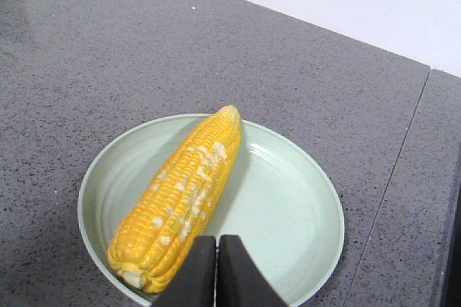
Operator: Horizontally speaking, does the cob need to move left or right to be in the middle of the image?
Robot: Right.
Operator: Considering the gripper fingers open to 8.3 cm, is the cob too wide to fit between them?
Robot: No.
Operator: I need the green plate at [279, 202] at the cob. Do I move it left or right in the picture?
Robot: Left.
